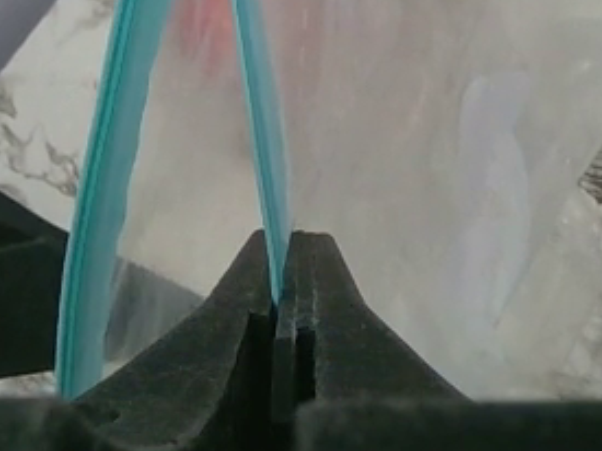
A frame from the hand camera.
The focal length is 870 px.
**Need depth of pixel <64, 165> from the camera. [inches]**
I'd estimate 21.4 inches.

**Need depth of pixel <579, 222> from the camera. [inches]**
I'd estimate 15.5 inches.

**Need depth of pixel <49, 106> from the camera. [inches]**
I'd estimate 22.3 inches.

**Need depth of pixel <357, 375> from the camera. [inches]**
I'd estimate 3.4 inches.

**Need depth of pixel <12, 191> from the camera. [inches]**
I'd estimate 21.9 inches.

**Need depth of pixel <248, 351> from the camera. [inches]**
I'd estimate 3.7 inches.

